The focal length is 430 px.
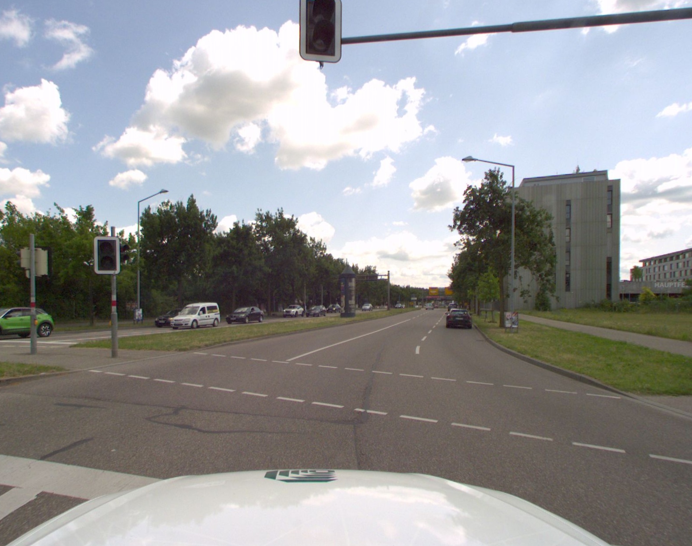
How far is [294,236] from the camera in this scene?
53224 millimetres

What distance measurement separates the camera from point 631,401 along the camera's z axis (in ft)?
26.1

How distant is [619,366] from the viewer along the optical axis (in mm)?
11508

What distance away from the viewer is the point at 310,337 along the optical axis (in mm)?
18988

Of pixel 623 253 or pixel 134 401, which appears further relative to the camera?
pixel 623 253

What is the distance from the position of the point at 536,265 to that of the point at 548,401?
80.6 ft

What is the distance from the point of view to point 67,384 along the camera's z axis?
275 inches

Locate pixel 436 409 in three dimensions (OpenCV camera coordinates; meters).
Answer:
(1.32, 2.03, 6.52)

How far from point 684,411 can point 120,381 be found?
9507 millimetres

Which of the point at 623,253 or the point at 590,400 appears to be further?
the point at 623,253

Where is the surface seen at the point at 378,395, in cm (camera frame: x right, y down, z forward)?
(51, 209, 737)

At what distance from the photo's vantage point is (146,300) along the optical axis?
3964cm

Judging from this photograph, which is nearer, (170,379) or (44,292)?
(170,379)

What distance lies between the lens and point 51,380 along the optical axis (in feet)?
23.7

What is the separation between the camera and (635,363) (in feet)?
39.4

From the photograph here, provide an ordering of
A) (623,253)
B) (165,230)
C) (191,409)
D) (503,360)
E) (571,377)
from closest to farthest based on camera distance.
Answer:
(191,409), (571,377), (503,360), (165,230), (623,253)

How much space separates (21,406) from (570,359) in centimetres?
1308

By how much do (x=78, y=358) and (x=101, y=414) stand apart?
246 inches

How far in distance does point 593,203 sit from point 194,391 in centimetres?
9119

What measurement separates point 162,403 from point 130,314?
35.3 metres

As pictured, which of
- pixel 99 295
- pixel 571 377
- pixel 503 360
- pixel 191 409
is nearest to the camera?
pixel 191 409

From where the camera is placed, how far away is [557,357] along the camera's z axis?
513 inches

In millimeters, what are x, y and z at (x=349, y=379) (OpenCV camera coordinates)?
(25, 2177, 8780)
